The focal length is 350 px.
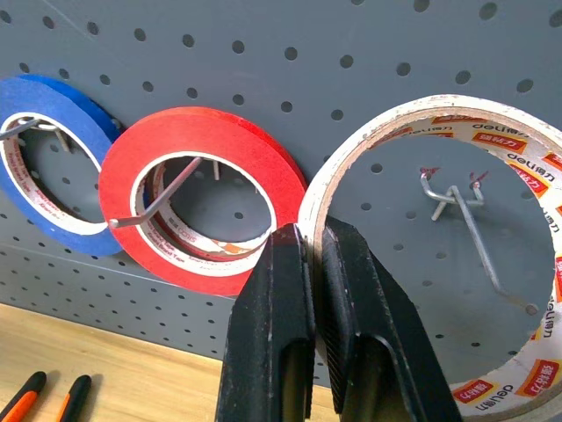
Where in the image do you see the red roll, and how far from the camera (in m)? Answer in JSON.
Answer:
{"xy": [198, 198], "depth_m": 0.216}

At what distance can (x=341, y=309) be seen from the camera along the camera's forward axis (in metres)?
0.066

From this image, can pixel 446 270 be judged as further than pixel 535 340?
Yes

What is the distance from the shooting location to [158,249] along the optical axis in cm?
21.9

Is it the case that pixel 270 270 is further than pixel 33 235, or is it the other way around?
pixel 33 235

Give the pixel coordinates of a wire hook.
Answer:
(464,206)

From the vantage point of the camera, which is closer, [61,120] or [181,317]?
[61,120]

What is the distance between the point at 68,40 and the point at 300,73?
126 millimetres

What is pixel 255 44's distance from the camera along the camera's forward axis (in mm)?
166

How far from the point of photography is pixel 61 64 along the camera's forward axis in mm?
194

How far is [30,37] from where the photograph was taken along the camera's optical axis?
187 millimetres

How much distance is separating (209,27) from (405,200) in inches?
5.36

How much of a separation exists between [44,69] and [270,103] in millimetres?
134

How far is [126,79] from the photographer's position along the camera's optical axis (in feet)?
0.628

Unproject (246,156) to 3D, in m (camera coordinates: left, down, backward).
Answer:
(0.014, -0.025, -0.172)

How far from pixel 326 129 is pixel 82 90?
14.2cm

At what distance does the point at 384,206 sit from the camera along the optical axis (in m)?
0.198

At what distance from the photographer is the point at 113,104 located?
0.199 m

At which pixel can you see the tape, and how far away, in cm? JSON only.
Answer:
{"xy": [438, 245], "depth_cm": 20.8}

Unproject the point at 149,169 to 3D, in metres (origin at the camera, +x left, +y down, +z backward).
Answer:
(0.068, -0.021, -0.187)
